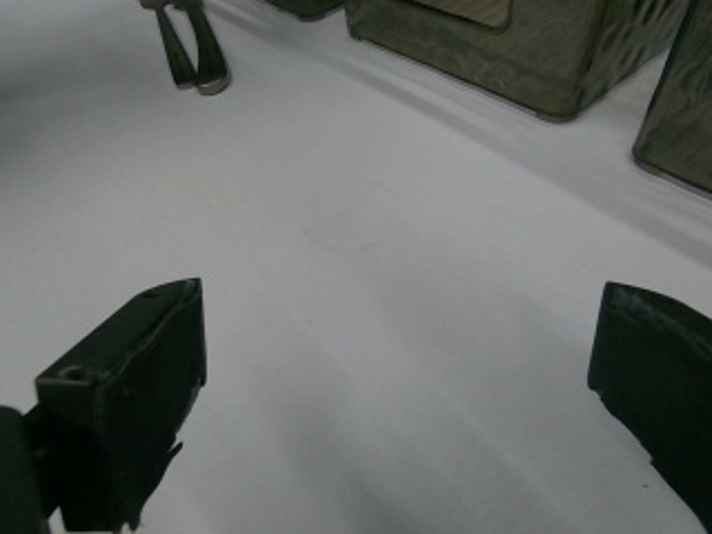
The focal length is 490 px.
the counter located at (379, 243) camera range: 18 cm
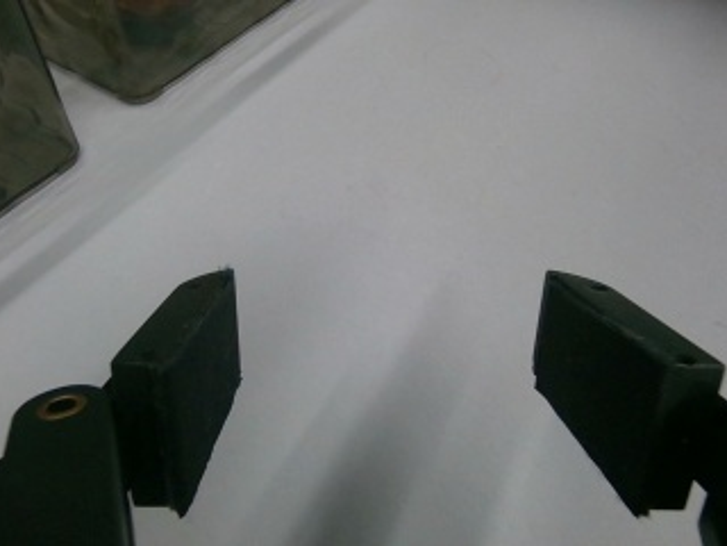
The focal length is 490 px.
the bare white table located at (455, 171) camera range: 21 cm
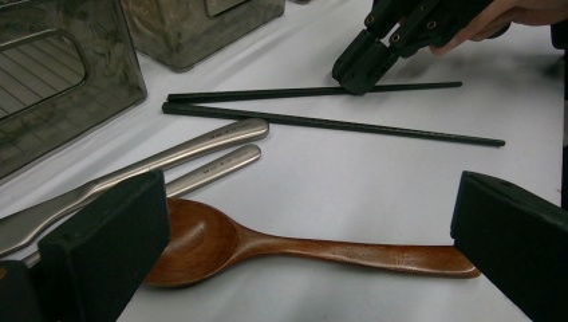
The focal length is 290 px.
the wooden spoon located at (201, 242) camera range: 13 cm
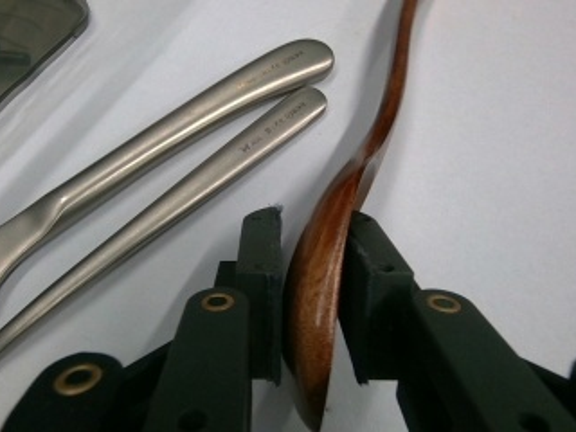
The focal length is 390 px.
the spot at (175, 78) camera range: 14 cm
